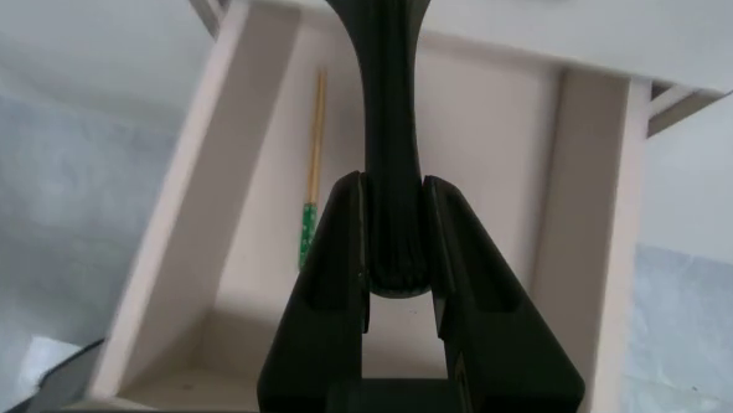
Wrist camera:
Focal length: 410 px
(1) When you look at this picture and think about how far things are from the camera, which would you say is nearer, the black utensil at pixel x=386, y=88 or pixel x=191, y=6? Format: JSON
Solution: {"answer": "black utensil at pixel x=386, y=88"}
(2) Give the depth of pixel x=383, y=165 relative to the camera. I need it in cm. Format: JSON
Solution: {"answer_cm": 13.4}
(3) Please determine whether pixel x=79, y=89 is closer to the camera than pixel x=550, y=112. Format: JSON
Solution: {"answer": false}
(4) Is pixel x=92, y=228 less than 60 cm away from where the picture was taken? Format: JSON
Solution: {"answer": false}
(5) Estimate the distance from the camera to pixel x=335, y=98. I need it in cm. Format: JSON
Solution: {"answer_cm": 47.6}
(6) Depth estimate for pixel x=525, y=160, please. I need it in cm. Format: JSON
Solution: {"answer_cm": 46.0}
(7) How distant is the black utensil at pixel x=386, y=88 from pixel x=92, y=228, in cm? Format: JSON
Solution: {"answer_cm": 94.4}
